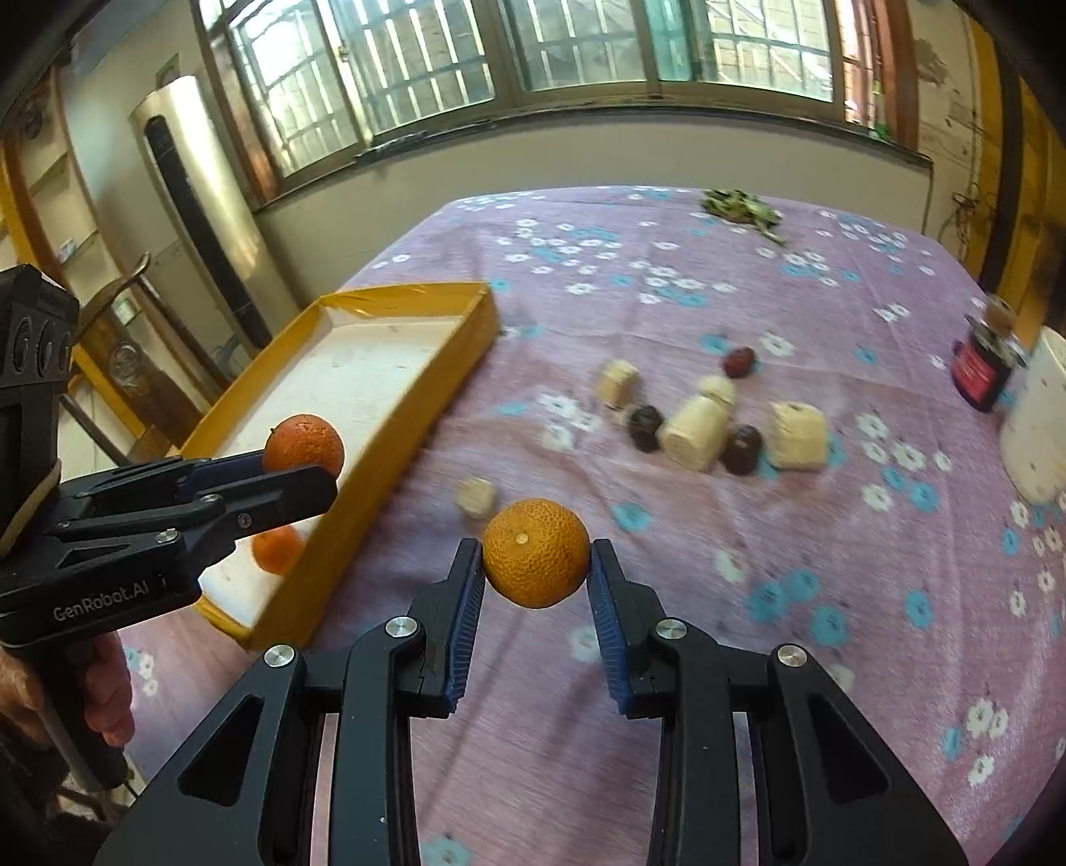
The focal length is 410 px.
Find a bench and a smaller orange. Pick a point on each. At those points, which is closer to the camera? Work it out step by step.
Bench: at (765, 533), depth ≈ 17.9 cm
Smaller orange: at (536, 553), depth ≈ 10.4 cm
Compare the depths: 10.4 < 17.9
Closer to the camera: smaller orange
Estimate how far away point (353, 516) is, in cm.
21.3
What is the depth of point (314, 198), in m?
1.363
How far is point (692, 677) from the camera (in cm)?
6.2
